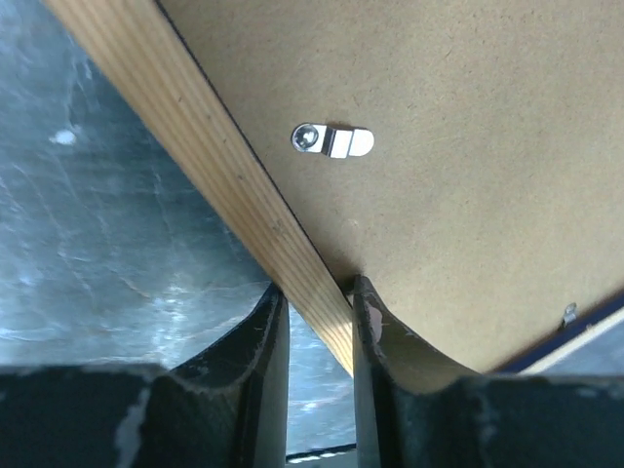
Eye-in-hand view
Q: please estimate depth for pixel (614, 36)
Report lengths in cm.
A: 12.7 centimetres
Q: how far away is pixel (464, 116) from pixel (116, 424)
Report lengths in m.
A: 0.124 metres
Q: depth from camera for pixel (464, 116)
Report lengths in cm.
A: 12.7 centimetres
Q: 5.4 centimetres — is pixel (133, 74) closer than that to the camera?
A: No
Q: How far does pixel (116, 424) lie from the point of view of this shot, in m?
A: 0.032 metres
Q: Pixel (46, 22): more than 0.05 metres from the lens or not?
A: Yes
